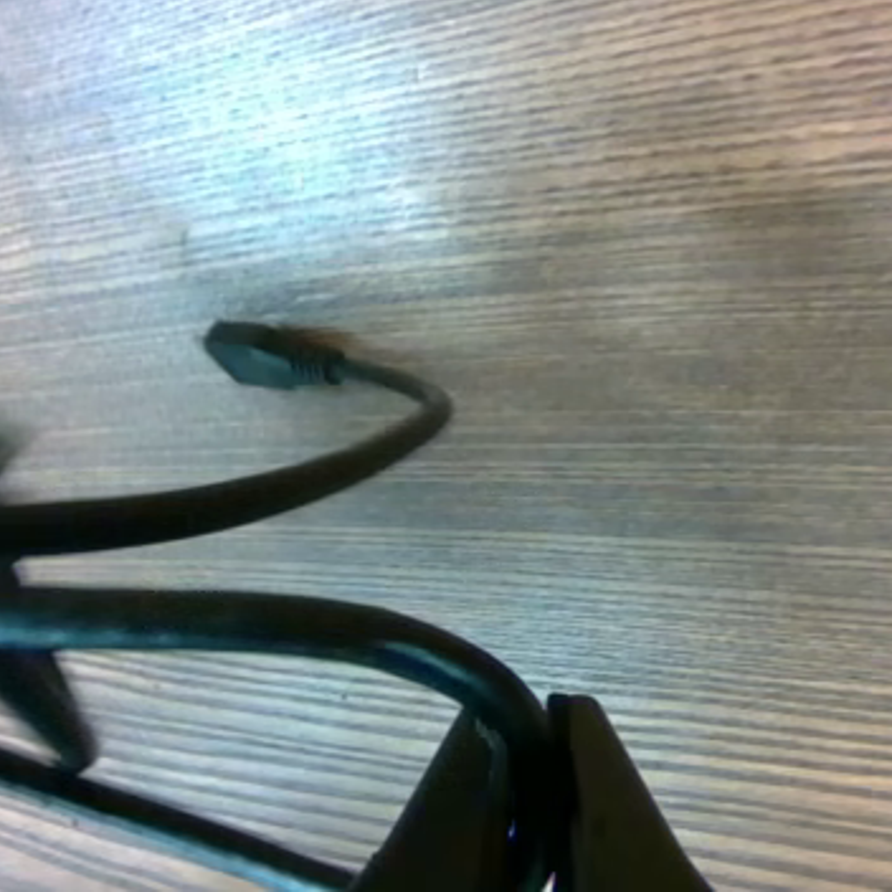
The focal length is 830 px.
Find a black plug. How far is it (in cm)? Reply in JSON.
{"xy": [274, 358], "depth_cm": 23.6}
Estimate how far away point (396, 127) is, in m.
0.212
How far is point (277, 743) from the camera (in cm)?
27.8
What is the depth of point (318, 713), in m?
0.268
